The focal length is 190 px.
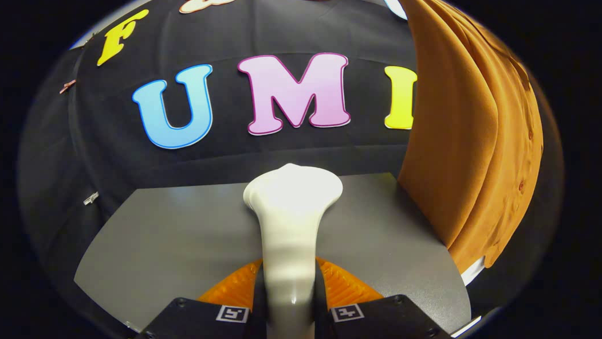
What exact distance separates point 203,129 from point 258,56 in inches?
13.43

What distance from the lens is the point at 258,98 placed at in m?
0.570

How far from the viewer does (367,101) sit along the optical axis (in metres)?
0.631

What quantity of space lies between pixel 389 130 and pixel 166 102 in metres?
0.857

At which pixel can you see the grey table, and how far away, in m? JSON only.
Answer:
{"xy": [178, 237], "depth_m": 0.185}

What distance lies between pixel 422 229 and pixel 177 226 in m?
0.312

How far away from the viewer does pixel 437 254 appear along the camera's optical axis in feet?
0.458

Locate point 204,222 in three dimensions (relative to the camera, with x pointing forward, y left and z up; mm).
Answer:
(211, 124, -77)

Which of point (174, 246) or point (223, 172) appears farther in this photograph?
point (223, 172)

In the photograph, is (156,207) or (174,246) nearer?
(174,246)

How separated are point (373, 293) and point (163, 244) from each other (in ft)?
0.785

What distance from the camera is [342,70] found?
0.563 m

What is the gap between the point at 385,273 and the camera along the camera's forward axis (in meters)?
0.135

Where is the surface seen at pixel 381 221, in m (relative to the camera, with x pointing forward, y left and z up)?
(0.197, -0.094, -0.068)

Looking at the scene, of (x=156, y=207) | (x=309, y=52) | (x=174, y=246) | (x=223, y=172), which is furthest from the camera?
(x=223, y=172)

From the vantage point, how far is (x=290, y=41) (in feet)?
1.602

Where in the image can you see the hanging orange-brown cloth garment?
[470, 134]

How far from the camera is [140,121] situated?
1.591ft

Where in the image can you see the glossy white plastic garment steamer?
(291, 226)

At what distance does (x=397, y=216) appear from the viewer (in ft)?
0.659
